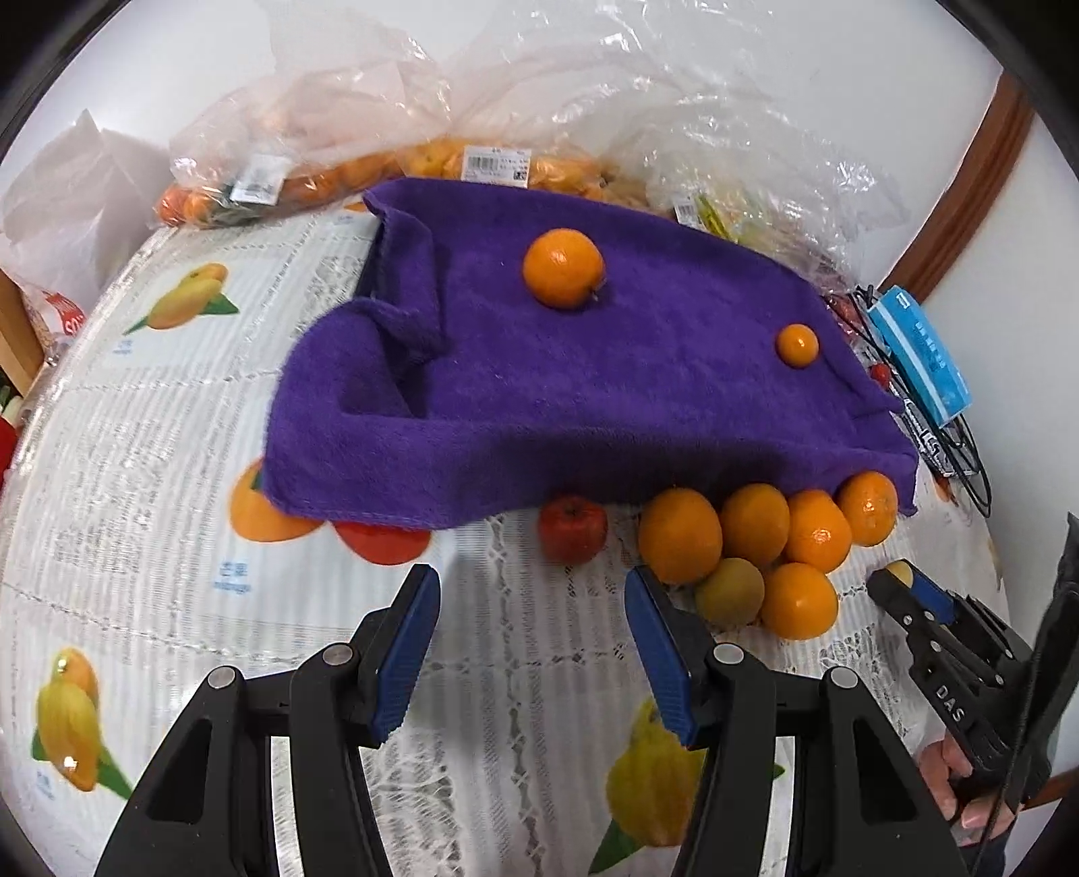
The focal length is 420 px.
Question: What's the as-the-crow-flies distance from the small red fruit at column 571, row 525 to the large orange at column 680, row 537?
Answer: Close to 3.8 cm.

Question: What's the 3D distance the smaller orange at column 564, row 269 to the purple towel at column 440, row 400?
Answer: That's roughly 9.0 cm.

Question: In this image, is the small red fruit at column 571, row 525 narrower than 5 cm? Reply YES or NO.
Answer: YES

